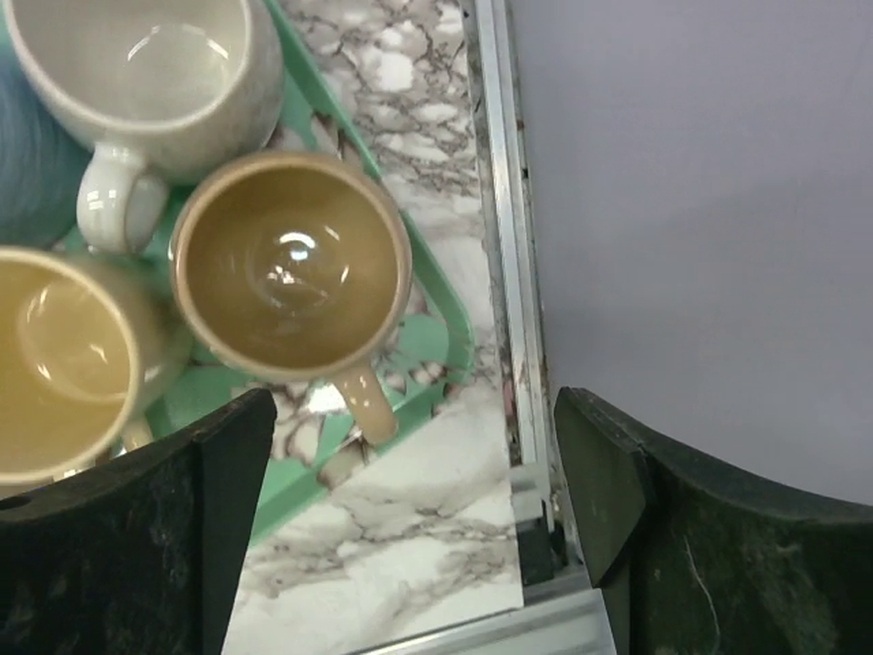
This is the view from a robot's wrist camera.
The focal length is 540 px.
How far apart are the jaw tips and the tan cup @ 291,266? about 15.5 centimeters
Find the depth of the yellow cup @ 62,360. about 23.3 centimeters
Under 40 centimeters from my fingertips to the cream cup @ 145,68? yep
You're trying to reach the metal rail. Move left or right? right
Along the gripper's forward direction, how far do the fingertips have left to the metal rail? about 16.5 centimeters
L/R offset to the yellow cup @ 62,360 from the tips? left: 15.8 centimeters
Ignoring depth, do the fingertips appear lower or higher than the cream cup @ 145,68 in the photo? lower
